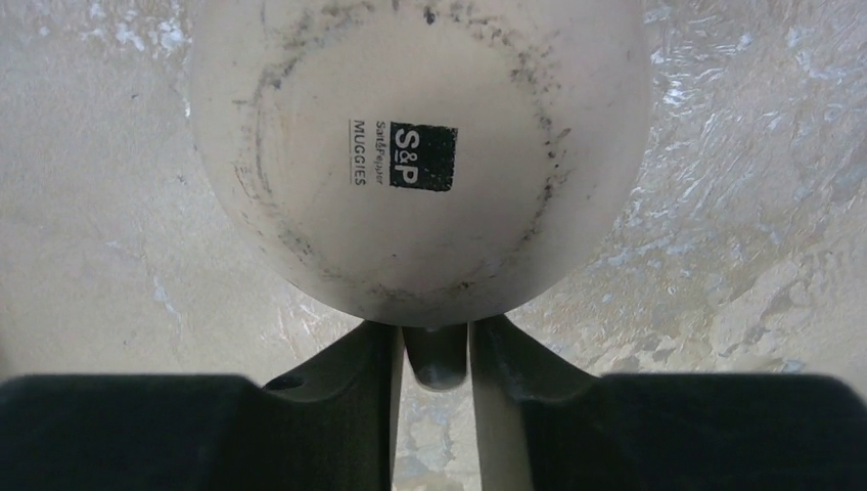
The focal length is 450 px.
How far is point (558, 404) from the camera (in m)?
0.043
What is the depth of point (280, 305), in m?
0.193
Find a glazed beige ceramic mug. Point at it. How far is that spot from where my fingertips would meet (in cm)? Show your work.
Where the fingertips would meet: pixel (436, 298), depth ≈ 15.0 cm
Glazed beige ceramic mug: pixel (419, 128), depth ≈ 7.5 cm
Ahead = object depth - fingertip depth = 7.5 - 15.0 = -7.5 cm
Right of the fingertips ≈ -0.2 cm
Down from the fingertips ≈ -3.6 cm
Total distance = sqrt(ahead^2 + right^2 + down^2) = sqrt((-7.5)^2 + (-0.2)^2 + (-3.6)^2) = 8.3 cm
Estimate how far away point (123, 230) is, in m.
0.178
